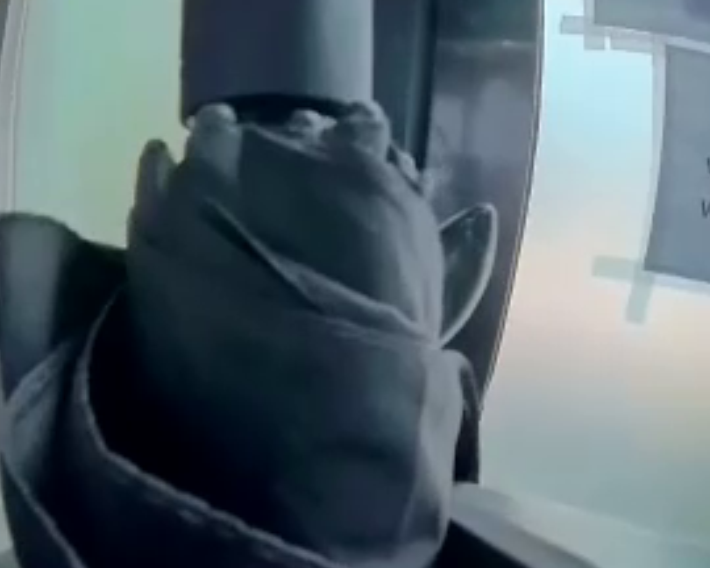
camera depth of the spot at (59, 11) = 22 in
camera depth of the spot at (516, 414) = 16 in
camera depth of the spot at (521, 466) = 16 in
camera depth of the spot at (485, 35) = 13 in
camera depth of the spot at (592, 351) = 14 in
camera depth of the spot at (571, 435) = 15 in
